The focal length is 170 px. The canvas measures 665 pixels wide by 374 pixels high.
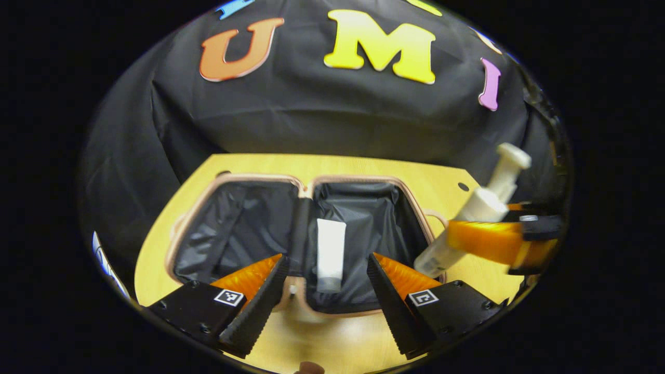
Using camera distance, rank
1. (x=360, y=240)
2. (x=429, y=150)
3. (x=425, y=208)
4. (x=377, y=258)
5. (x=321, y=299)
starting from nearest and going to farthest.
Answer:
1. (x=377, y=258)
2. (x=321, y=299)
3. (x=360, y=240)
4. (x=425, y=208)
5. (x=429, y=150)

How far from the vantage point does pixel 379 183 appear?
37.7 cm

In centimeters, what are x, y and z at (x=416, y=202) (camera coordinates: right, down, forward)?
(17.7, 3.2, 31.2)

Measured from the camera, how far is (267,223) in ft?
0.890

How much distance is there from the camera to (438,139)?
18.96 inches

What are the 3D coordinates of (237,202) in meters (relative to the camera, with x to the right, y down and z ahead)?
(-0.195, 0.032, 0.298)

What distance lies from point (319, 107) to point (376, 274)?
0.458 m

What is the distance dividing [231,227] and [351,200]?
0.269 metres

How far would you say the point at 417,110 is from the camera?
40.8 centimetres

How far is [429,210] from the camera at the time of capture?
0.388 metres

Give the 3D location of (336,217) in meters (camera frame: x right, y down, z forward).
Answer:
(0.010, 0.069, 0.341)

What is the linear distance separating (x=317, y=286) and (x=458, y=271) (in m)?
0.321

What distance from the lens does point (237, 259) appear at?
0.698 ft

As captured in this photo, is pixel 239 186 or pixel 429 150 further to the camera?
pixel 429 150

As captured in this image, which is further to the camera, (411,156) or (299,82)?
(411,156)

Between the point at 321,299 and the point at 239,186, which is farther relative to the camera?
the point at 239,186

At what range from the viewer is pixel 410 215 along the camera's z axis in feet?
1.034

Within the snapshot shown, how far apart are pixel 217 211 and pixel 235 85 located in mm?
413

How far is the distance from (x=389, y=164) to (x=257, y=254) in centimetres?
51.1

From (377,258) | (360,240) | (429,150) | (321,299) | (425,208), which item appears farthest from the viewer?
(429,150)

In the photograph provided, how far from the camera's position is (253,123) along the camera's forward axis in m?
0.432

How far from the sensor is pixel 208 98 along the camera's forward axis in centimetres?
34.2

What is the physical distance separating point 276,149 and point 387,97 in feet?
1.293
